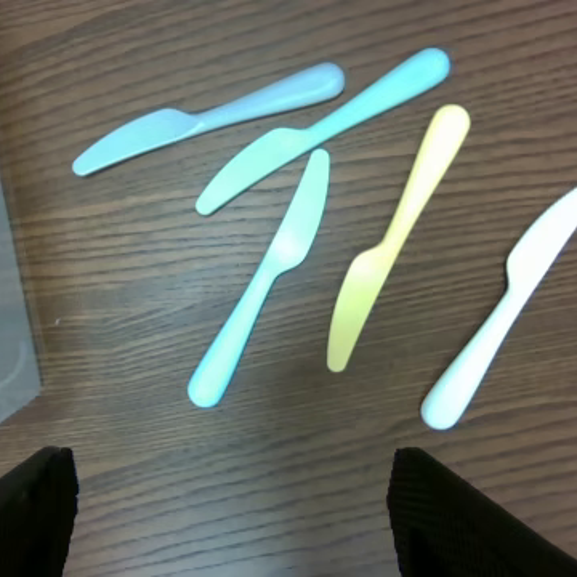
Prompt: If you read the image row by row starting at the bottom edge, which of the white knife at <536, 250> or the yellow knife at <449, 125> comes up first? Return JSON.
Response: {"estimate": "the white knife"}

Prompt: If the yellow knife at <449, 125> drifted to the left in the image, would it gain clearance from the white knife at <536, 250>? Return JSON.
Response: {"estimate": "yes"}

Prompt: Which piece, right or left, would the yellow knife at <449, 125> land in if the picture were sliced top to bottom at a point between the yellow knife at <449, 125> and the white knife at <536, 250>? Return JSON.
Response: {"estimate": "left"}

